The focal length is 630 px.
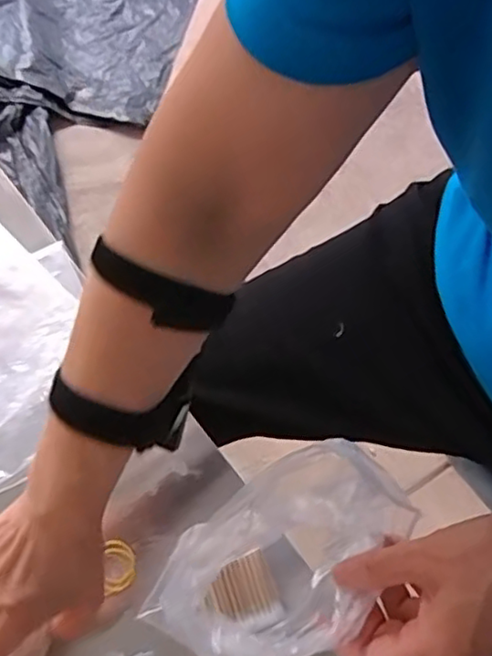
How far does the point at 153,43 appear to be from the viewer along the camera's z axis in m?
1.227

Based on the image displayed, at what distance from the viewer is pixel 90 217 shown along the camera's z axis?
1.100 meters

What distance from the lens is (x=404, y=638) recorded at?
312 mm

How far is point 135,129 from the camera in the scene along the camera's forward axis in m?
1.170

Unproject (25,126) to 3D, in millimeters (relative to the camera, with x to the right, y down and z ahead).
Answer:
(-393, -352, 1129)

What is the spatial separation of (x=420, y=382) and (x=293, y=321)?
11.5cm

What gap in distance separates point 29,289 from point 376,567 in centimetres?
36.8

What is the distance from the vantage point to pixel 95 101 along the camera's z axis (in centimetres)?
117.1

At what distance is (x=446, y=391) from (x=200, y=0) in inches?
41.32

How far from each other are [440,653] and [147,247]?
0.236 m

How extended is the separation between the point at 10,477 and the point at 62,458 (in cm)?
17.1

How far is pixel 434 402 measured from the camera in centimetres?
52.0

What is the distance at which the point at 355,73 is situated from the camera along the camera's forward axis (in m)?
0.241

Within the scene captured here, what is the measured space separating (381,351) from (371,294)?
4.8cm

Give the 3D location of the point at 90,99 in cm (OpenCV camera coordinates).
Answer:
(-28.6, -41.0, 117.3)

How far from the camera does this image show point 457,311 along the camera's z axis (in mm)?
452

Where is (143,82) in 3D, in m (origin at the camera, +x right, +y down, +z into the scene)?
(-0.191, -0.445, 1.189)

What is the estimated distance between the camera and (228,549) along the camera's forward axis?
349 millimetres
